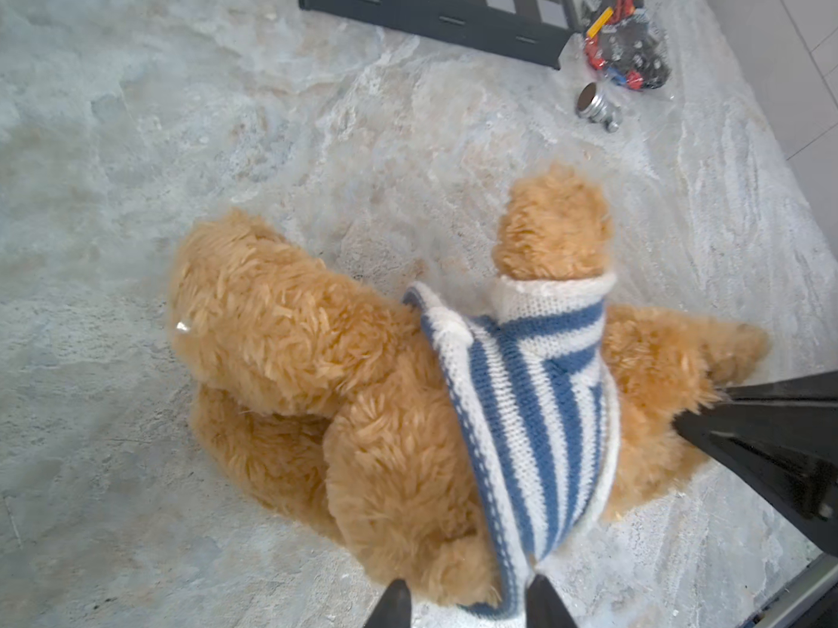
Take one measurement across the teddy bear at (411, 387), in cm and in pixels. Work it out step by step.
Physical size ≈ 18.0 cm
Opposite edges: (295, 520), (591, 183)
Size in the image = sqrt((591 - 295)^2 + (520 - 183)^2) = 449 px
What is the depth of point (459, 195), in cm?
32.8
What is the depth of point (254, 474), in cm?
17.4
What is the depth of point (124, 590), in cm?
19.5
